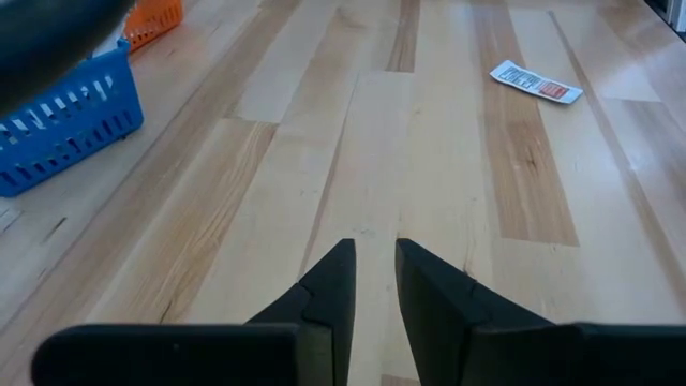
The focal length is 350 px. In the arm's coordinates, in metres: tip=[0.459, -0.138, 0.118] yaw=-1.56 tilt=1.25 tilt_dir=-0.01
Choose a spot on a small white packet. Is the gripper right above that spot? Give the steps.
Small white packet: at (508, 73)
Going straight down, the gripper lands at: (363, 351)
Offset right in the picture ≈ 0.124 m
Offset up in the picture ≈ 0.210 m
Picture right, in the arm's axes = (cos(yaw), sin(yaw)) = (cos(-1.56), sin(-1.56)) = (0.011, -1.000)
Picture up, in the arm's axes = (-sin(yaw), cos(yaw)) = (1.000, 0.011)
Move = offset right × picture right + offset up × picture up = 0.124 × (0.011, -1.000) + 0.210 × (1.000, 0.011) = (0.211, -0.122) m
Target = tip + move = (0.459, -0.138) + (0.211, -0.122) = (0.670, -0.260) m
Length of the move = √(0.211² + (-0.122)²) = 0.244 m
Lined up (within 0.02 m)? 0.244 ≥ 0.02, so no
